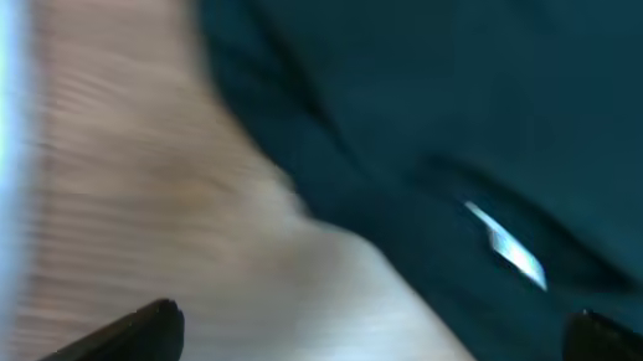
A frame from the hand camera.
Laterally, the label at (505, 247) lies away from the gripper tips by 0.08 meters right.
The axial distance from the jaws to the label at (505, 247) is 0.13 meters.
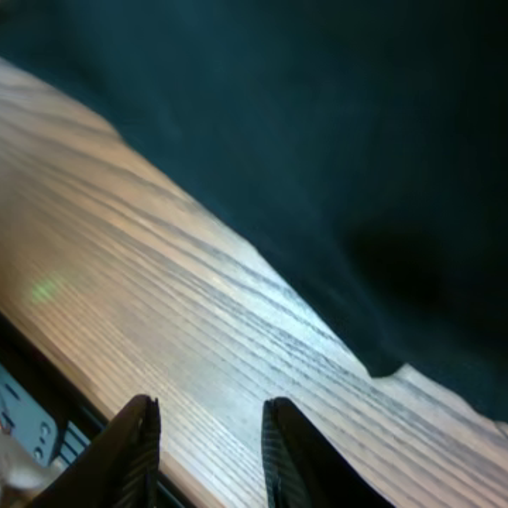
Laterally, the shirt at (398, 141) lies away from the gripper tips by 0.06 meters right.
The axial distance from the jaws to the shirt at (398, 141) is 0.07 meters.
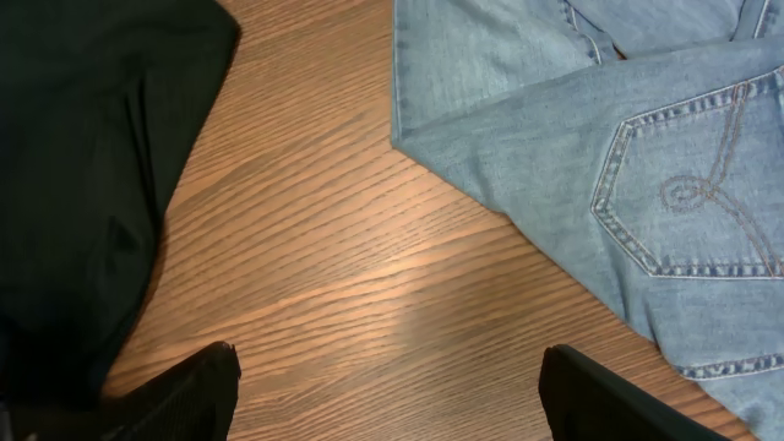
Laterally, the jeans at (588, 184) lies away from the gripper tips by 0.14 meters right.
The axial distance from the jaws to the jeans at (588, 184) is 0.19 meters.
